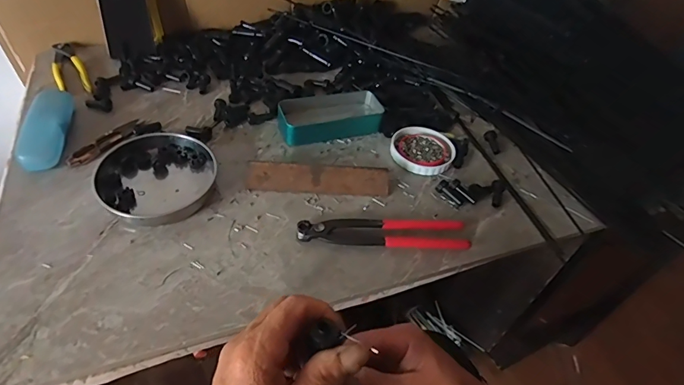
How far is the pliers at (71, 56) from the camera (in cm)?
69.1
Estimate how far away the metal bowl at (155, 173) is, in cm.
51.5
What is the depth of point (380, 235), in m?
0.480
